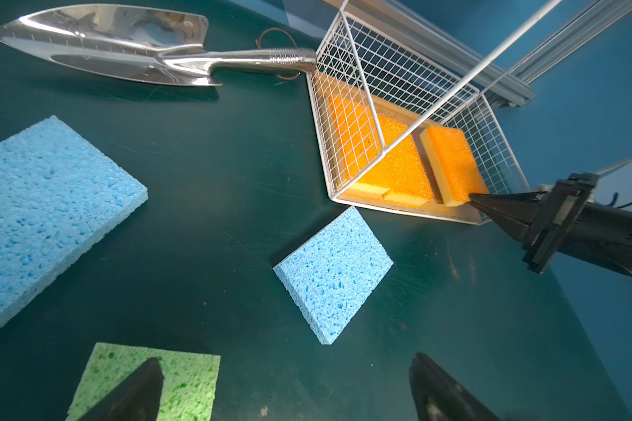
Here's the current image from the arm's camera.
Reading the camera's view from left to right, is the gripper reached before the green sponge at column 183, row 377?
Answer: no
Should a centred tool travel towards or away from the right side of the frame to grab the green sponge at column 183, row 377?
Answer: away from
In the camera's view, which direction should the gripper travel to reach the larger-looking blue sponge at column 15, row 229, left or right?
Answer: left
